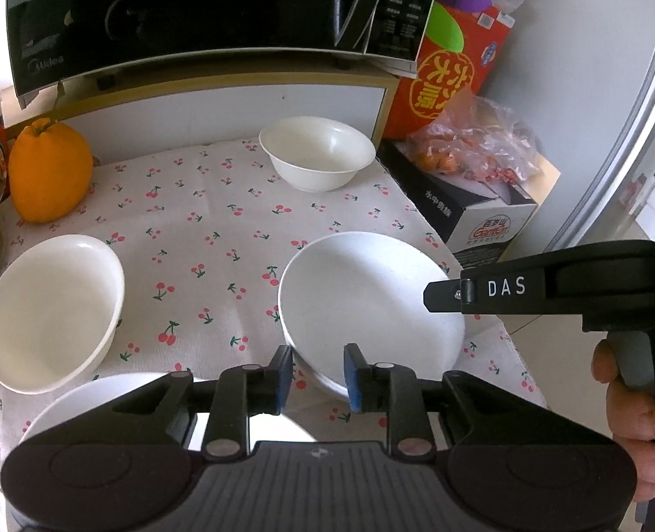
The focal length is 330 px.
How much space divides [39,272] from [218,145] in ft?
0.835

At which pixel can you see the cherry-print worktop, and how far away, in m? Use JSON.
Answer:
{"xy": [199, 224], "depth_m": 0.269}

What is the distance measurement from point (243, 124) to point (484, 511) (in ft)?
1.390

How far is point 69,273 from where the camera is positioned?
0.183m

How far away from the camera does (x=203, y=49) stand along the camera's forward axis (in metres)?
0.248

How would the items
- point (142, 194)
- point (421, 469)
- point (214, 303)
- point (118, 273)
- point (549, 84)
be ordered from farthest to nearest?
1. point (549, 84)
2. point (142, 194)
3. point (214, 303)
4. point (118, 273)
5. point (421, 469)

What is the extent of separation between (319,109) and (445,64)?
320 millimetres

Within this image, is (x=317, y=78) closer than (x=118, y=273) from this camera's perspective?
No

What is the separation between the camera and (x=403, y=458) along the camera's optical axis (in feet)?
0.181

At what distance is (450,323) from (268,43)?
0.307 meters

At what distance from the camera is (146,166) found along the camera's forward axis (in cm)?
31.3

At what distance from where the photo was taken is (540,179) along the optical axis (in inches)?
23.58

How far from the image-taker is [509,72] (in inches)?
22.64

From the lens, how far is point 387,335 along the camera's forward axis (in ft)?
0.658

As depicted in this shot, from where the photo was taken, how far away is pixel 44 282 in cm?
17.3

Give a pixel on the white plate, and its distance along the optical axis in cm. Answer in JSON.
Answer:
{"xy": [371, 298], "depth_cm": 21.3}

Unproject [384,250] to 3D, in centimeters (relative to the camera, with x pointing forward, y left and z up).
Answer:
(21.6, -3.8, 1.1)

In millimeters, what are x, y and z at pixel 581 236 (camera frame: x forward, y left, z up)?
(537, -543, 68)

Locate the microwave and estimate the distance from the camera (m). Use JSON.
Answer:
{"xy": [189, 19], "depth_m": 0.219}

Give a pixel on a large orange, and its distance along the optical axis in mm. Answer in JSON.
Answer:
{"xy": [50, 172], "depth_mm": 198}

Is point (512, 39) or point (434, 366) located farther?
point (512, 39)
